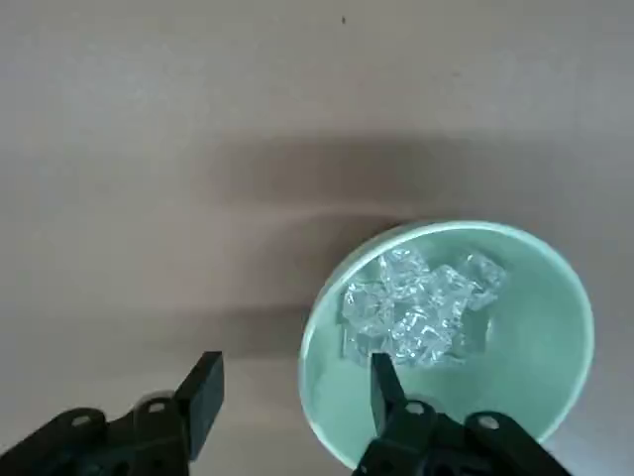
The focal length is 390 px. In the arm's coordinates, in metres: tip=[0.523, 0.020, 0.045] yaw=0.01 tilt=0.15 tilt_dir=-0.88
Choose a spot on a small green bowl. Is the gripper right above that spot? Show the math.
Small green bowl: pixel (535, 337)
Going straight down, the gripper lands at: (298, 368)
Offset right in the picture ~ 0.105 m
Offset up in the picture ~ 0.004 m
Picture right, in the arm's axes = (cos(yaw), sin(yaw)) = (cos(0.01), sin(0.01)) = (1.000, 0.010)
Picture up, in the arm's axes = (-sin(yaw), cos(yaw)) = (-0.010, 1.000)
Move = offset right * picture right + offset up * picture up = 0.105 * (1.000, 0.010) + 0.004 * (-0.010, 1.000) = (0.105, 0.005) m
New position = tip + move = (0.523, 0.020) + (0.105, 0.005) = (0.628, 0.025) m
Distance to move = sqrt(0.105**2 + 0.005**2) = 0.105 m
Lined up (within 0.02 m)? 0.105 >= 0.02, so no
